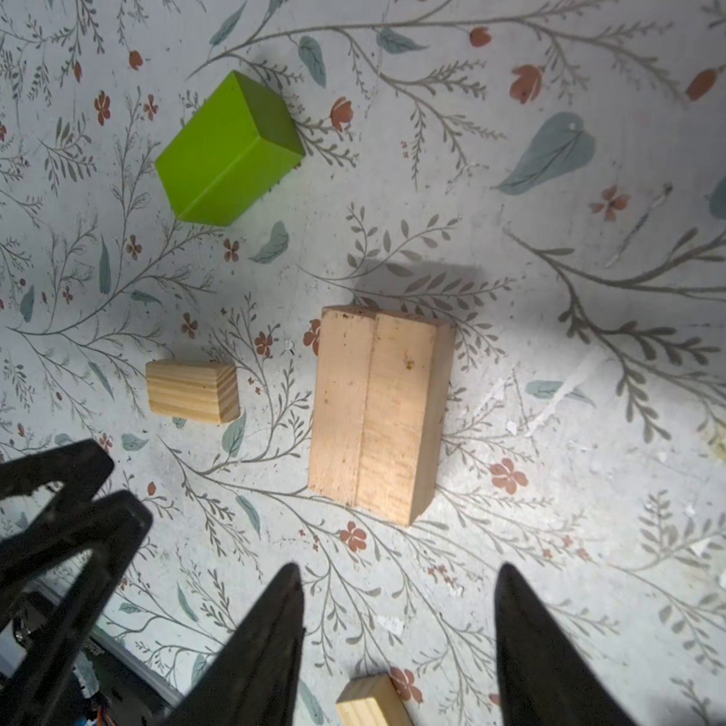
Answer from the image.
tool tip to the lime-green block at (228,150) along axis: 12.6 cm.
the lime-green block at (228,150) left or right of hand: Left.
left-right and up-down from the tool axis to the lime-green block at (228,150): Left: 6.9 cm; up: 8.2 cm.
